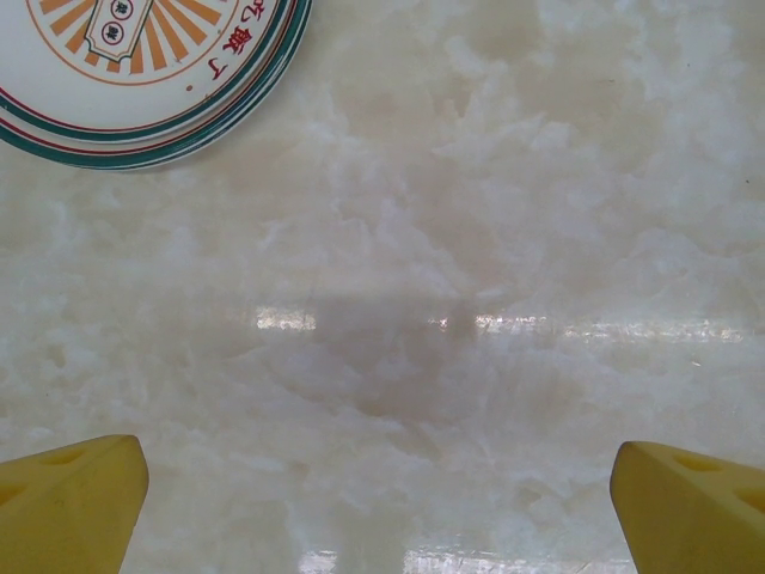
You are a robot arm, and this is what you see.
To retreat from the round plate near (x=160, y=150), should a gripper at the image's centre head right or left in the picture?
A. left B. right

B

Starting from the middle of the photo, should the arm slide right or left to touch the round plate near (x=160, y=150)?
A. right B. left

B

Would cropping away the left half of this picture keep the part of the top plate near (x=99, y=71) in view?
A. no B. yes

A

